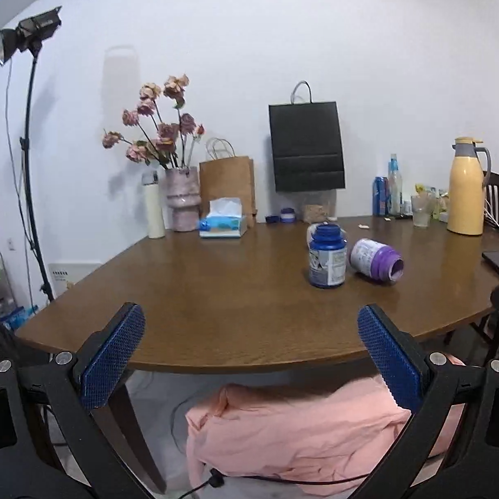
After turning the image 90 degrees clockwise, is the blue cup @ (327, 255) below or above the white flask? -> Below.
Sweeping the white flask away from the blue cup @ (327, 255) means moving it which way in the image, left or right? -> Left.
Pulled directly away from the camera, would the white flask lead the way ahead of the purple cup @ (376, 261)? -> Yes.
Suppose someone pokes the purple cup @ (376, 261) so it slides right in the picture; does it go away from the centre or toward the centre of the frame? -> Away from the centre.
